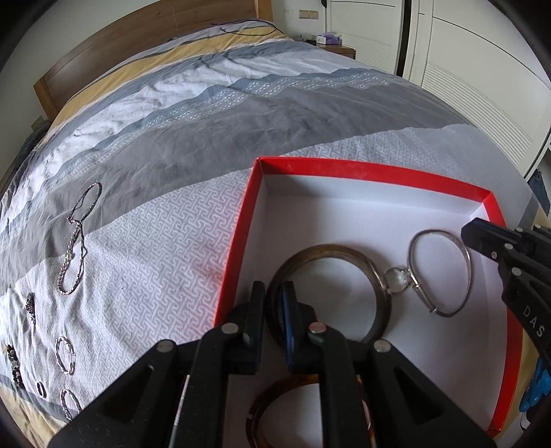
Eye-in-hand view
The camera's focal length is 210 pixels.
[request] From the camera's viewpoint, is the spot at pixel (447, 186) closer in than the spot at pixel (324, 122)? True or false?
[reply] true
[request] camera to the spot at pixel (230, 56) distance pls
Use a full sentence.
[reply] The spot at pixel (230, 56) lies at roughly 55.8 centimeters from the camera.
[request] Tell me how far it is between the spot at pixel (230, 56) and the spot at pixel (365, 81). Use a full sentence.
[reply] The real-world distance between the spot at pixel (230, 56) and the spot at pixel (365, 81) is approximately 54.2 centimeters.
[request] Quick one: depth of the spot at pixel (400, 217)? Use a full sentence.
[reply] The spot at pixel (400, 217) appears at a camera distance of 14.2 centimeters.
